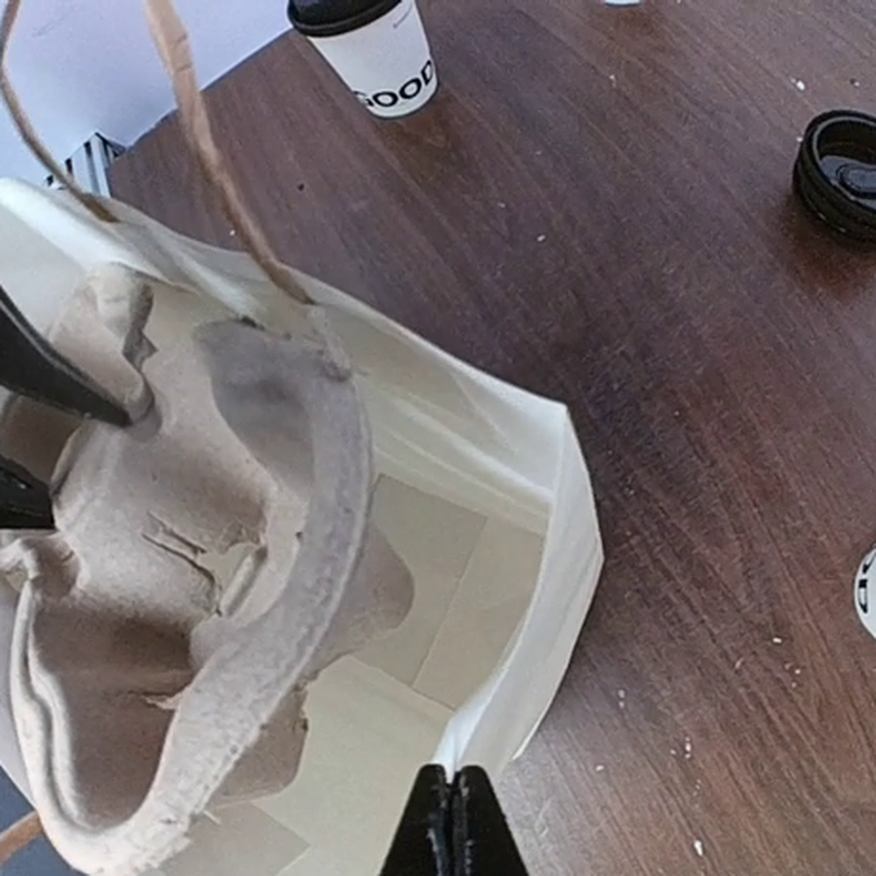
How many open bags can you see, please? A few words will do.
One bag
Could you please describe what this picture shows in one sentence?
A molded pulp carrier sits in an open white paper bag on a dark wooden table, with paper cups and black plastic items nearby and black gripper parts at the edges of the view.
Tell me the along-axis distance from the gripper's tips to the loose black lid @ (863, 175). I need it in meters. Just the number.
0.294
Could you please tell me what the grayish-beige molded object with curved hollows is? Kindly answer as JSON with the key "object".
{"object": "molded pulp cup carrier"}
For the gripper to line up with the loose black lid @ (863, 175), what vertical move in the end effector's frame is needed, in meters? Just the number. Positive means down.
-0.117
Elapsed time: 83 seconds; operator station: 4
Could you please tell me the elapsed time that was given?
The elapsed time given is 83 seconds.
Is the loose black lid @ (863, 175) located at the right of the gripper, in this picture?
Yes
